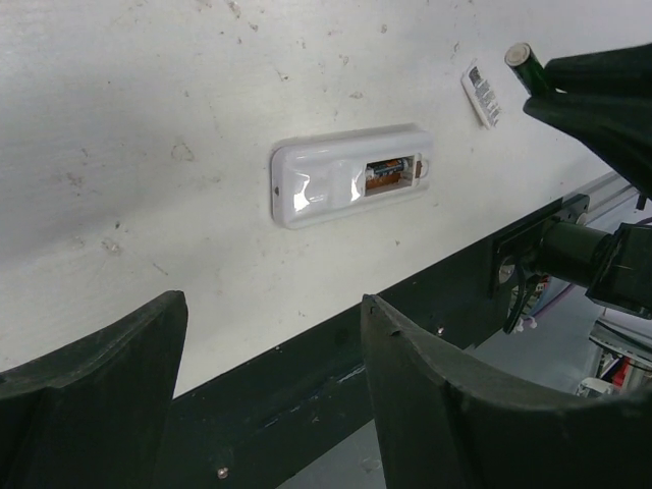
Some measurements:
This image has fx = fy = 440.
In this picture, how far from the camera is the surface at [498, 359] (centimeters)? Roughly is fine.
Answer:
about 56 centimeters
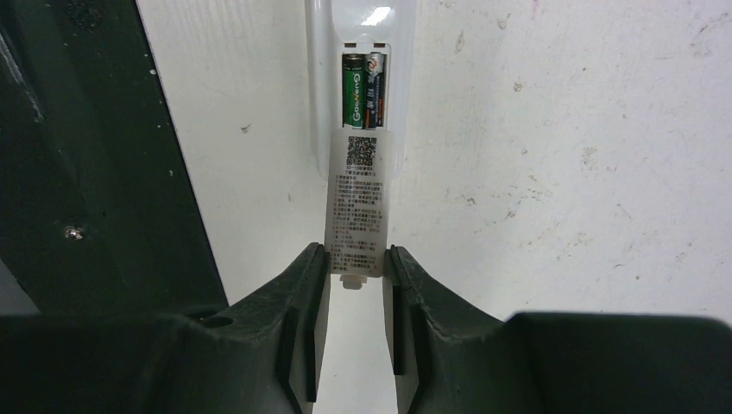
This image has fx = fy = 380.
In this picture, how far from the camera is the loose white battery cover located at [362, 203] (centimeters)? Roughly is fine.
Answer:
about 14 centimeters
